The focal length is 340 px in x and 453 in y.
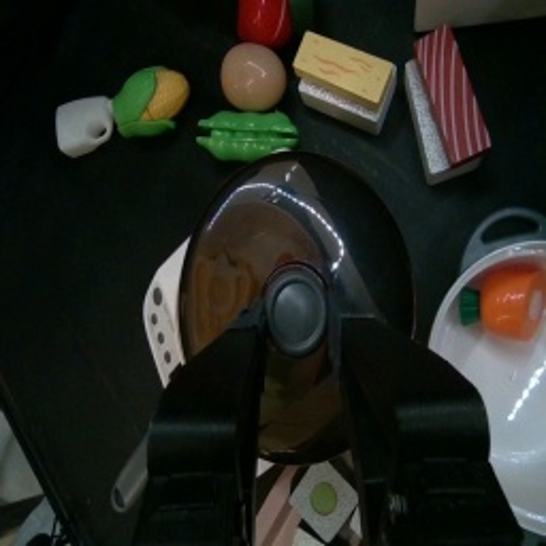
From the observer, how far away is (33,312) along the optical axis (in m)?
0.408

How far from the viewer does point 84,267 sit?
15.04 inches

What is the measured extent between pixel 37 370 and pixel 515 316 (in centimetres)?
47.5

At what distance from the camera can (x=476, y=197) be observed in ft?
0.819

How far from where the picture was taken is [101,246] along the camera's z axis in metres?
0.376

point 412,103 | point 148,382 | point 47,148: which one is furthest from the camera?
point 47,148

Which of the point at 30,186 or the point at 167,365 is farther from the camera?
the point at 30,186

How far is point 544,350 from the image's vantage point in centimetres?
22.7

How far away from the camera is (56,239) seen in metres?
0.406

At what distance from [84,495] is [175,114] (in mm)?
311

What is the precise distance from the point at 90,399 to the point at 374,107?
13.85 inches

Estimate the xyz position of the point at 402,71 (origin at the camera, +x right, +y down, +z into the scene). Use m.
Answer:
(0.109, -0.128, 0.281)

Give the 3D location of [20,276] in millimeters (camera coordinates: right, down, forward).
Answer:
(-324, 2, 425)

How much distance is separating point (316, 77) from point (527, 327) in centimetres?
20.5

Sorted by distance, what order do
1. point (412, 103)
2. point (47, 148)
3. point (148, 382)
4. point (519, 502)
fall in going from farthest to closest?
point (47, 148) > point (148, 382) > point (412, 103) > point (519, 502)

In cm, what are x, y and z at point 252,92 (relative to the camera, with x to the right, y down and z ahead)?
(-1.7, -12.0, 29.4)

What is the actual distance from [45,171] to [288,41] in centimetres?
33.8

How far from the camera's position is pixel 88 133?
1.252 feet

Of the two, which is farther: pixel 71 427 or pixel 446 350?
pixel 71 427

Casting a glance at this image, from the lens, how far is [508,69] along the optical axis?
0.827 feet

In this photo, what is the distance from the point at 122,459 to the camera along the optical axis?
0.331m

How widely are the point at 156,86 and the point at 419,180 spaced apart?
255 millimetres

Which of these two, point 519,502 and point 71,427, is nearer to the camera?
point 519,502
